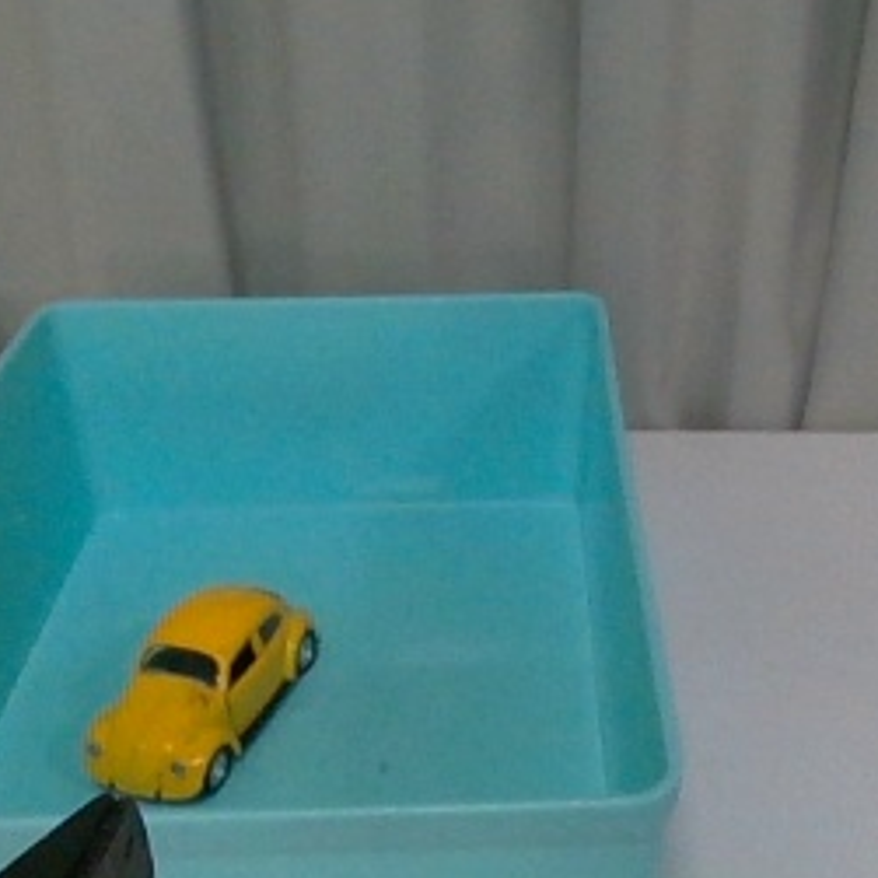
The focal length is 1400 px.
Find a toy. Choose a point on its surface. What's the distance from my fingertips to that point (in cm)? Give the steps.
Where the fingertips would meet: at (687, 807), depth ≈ 10.2 cm
Toy: at (222, 659), depth ≈ 46.6 cm
Forward = object depth - fingertip depth = 46.6 - 10.2 = 36.4 cm
Right of the fingertips ≈ -12.3 cm
Down from the fingertips ≈ 2.7 cm
Distance = √(forward² + right² + down²) = √(36.4² + (-12.3)² + 2.7²) = 38.5 cm
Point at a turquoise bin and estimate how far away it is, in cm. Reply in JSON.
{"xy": [477, 484], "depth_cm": 63.2}
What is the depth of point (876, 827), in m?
0.467
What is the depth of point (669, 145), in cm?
60.1
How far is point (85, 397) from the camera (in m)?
0.601
